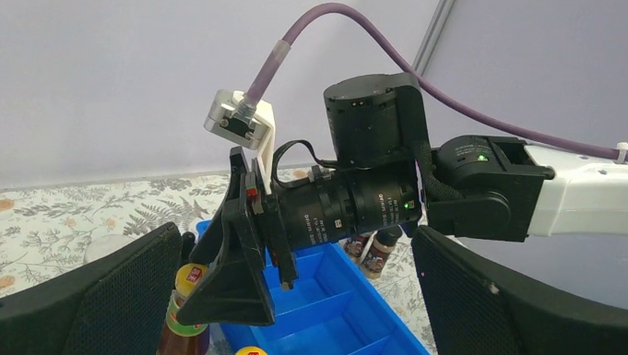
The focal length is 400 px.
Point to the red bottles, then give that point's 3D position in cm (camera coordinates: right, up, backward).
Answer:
[183,342], at (-12.8, -16.2, -38.2)

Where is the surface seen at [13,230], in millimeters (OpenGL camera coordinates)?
(-444, -79, -567)

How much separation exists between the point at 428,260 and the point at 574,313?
0.203 ft

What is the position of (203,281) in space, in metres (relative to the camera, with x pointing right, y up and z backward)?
(-0.081, -0.076, -0.288)

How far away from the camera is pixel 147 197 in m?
0.716

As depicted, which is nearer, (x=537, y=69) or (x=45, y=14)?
(x=45, y=14)

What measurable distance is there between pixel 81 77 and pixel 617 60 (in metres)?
0.902

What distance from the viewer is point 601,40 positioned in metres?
0.717

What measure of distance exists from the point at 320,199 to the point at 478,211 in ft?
0.366

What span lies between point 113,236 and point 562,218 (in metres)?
0.598

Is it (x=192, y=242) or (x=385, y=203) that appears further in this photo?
(x=192, y=242)

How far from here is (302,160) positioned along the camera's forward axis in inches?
39.36

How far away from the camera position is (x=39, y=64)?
0.572 metres

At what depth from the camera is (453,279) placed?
110 millimetres

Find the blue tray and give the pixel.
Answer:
[345, 334]

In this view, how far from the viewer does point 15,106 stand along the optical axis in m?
0.585

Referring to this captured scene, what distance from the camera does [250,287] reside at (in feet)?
0.945

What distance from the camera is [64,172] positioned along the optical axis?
26.95 inches

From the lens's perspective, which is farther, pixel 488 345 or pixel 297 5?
pixel 297 5
